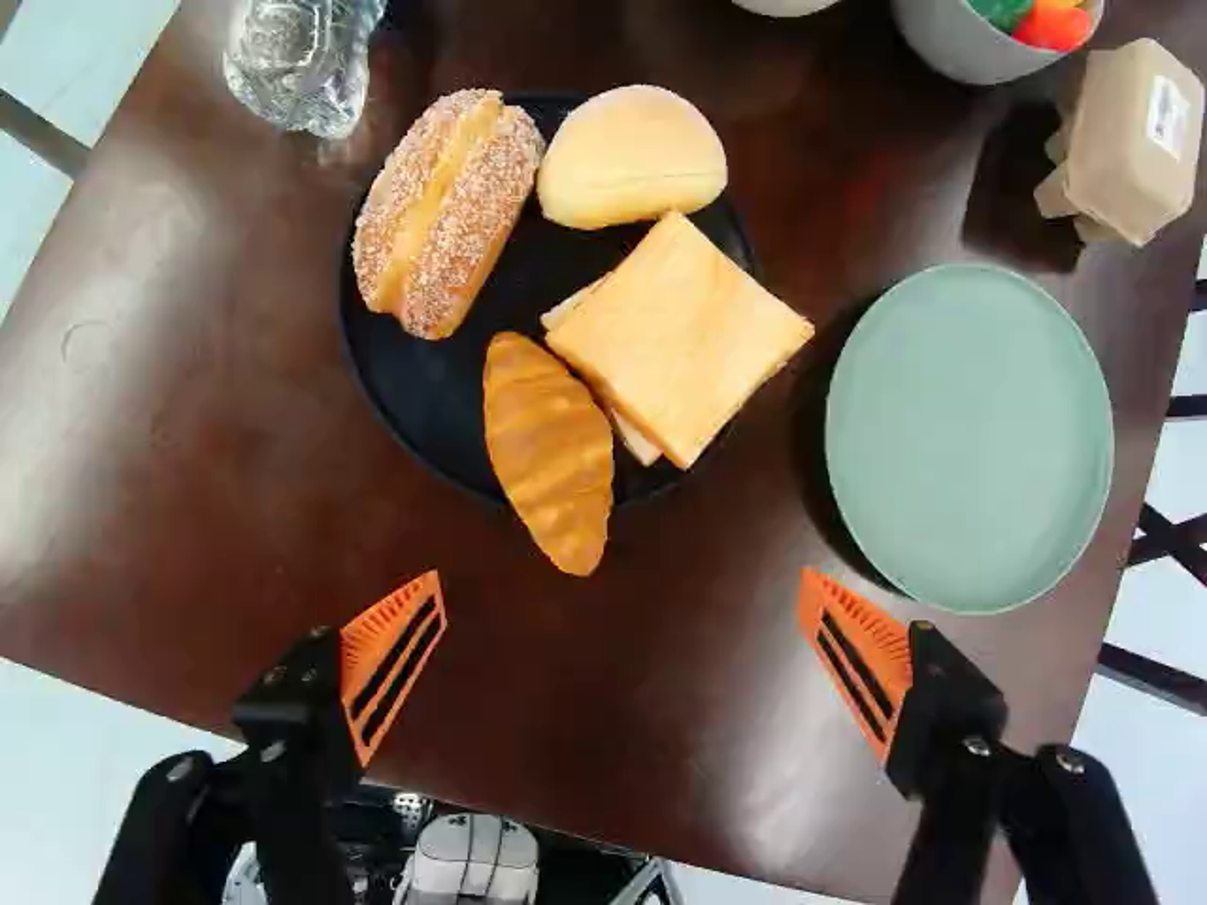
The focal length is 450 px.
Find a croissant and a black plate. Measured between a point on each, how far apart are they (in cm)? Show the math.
Croissant: pixel (547, 453), depth ~ 22.7 cm
Black plate: pixel (423, 389), depth ~ 26.3 cm
Gap across the image ~ 8.8 cm
Depth gap = 26.3 - 22.7 = 3.6 cm
Distance = sqrt(gap across the image**2 + depth gap**2) = sqrt(8.8**2 + 3.6**2) = 9.5 cm
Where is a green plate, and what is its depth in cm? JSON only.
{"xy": [970, 444], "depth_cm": 33.2}
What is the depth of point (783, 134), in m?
0.317
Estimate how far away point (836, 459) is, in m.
0.307
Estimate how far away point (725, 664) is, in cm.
30.3
